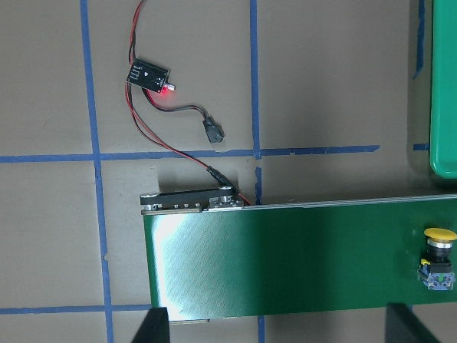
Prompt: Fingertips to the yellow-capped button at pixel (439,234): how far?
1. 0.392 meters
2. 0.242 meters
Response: 1.

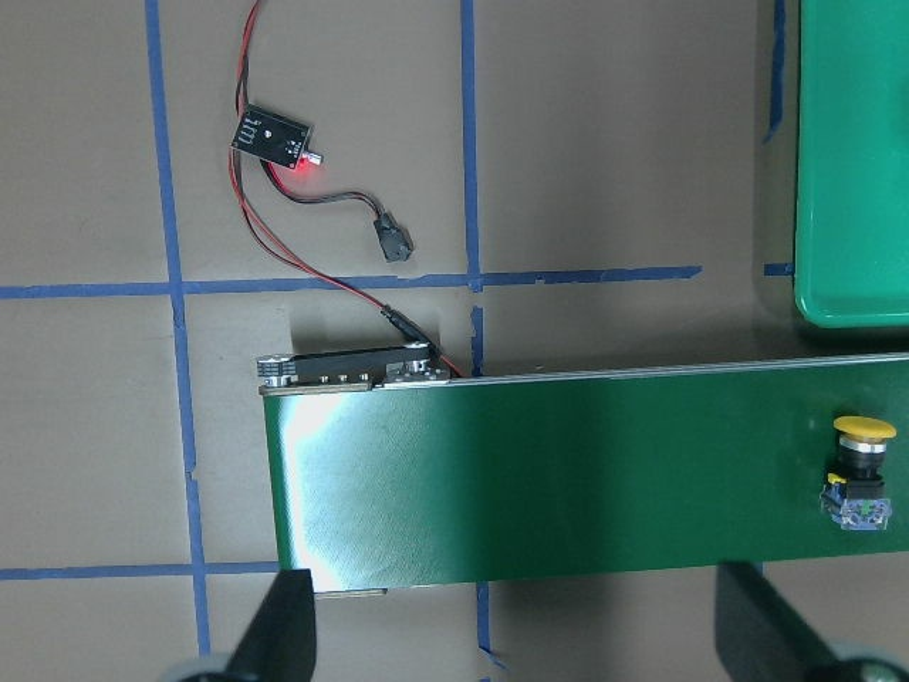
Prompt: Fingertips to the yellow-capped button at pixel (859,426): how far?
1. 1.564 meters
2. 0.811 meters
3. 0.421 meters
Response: 3.

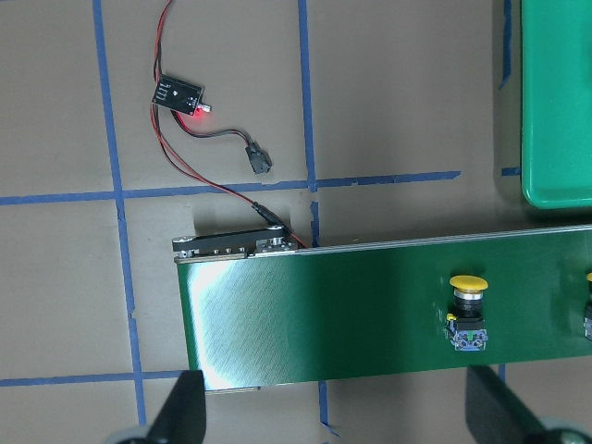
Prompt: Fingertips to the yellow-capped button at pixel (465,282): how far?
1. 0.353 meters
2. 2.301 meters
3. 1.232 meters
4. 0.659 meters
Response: 1.

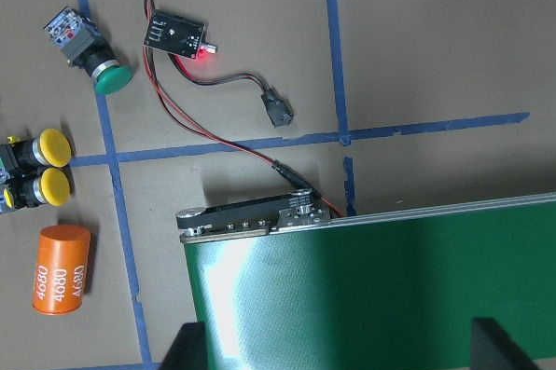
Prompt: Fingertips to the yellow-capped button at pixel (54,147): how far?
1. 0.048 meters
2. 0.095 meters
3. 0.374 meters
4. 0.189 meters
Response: 3.

